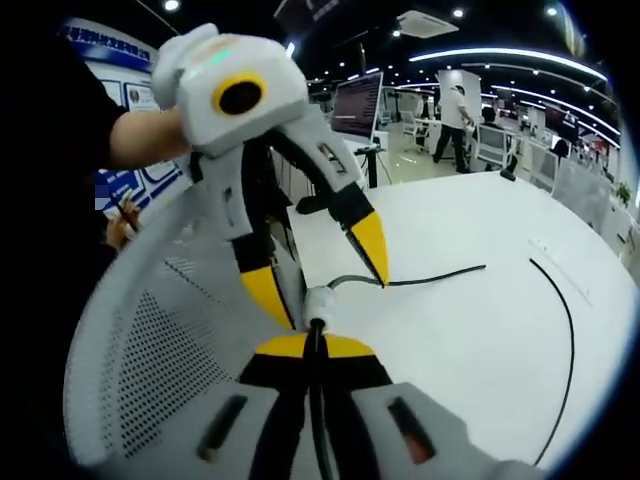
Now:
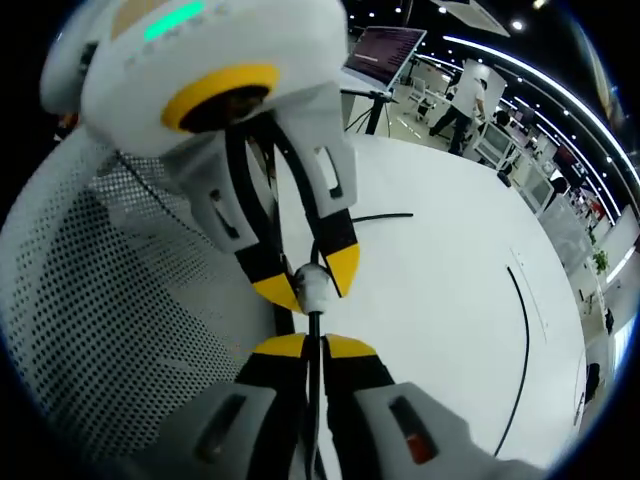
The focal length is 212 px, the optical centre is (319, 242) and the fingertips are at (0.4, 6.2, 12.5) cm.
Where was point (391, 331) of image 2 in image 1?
[417, 358]
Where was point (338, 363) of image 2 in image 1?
[335, 363]
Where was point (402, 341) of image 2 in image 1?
[429, 364]
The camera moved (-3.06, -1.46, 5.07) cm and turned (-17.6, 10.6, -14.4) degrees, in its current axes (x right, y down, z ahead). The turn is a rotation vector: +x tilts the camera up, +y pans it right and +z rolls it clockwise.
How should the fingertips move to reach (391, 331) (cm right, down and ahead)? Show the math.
Match in image 1: (417, 358)
Lens distortion: too large to triangulate
Estimated depth ≈ 22.8 cm
Right of the camera ≈ 8.7 cm
Down from the camera ≈ 10.7 cm
Offset = (right, down, depth) - fingertips = (8.7, 10.7, 22.8) - (0.4, 6.2, 12.5) = (8.3, 4.5, 10.3) cm
Between the fingers? no
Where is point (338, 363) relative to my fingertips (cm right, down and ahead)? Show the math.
Match in image 1: (335, 363)
Lens distortion: large, but it mostly cancels out here
Without the rotation = (335, 363) rotated by (17.6, -10.6, 14.4) degrees = (276, 284)
Shift in y = 284 - 363 = -79 px
Pixels from centre = 284 - 242 = 42 px
Depth = (focal length * move down - pixels from centre * move ahead) / shift = (212 * (-1.46) - 42 * 5.07) / (-79) = (-309.52 - 212.94) / (-79) = -522.46 / (-79) = 6.6 cm
Right of the camera ≈ 0.7 cm
Down from the camera ≈ 4.3 cm
Offset = (right, down, depth) - fingertips = (0.7, 4.3, 6.6) - (0.4, 6.2, 12.5) = (0.3, -1.9, -5.9) cm
Between the fingers? no
